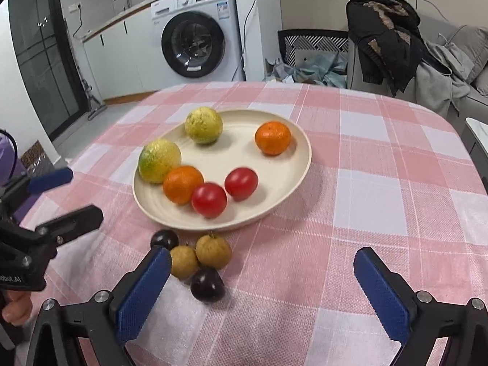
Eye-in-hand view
Query: Looking at this image, is the red tomato located at (241, 181) narrow enough for a gripper whose fingers open to 0.01 metres?
(a) Yes
(b) No
Result: b
Query: which direction does the plate located at (281, 173) need to be dragged to reach the washing machine located at (197, 31), right or left?
(a) left
(b) right
Result: a
Query: When the red tomato located at (241, 181) is moved over to the washing machine located at (197, 31), does it end up farther from the camera or closer to it?
(a) farther
(b) closer
Result: a
Query: To get to the washing machine located at (197, 31), does the red tomato located at (241, 181) need to travel up or down in the frame?
(a) down
(b) up
Result: b
Query: The washing machine located at (197, 31) stays put while the plate located at (281, 173) is moved to it. Is that move closer to the camera or farther from the camera?
(a) closer
(b) farther
Result: b
Query: Which vertical direction in the image is the washing machine located at (197, 31) from the plate located at (281, 173)? Choose up or down.
(a) down
(b) up
Result: b
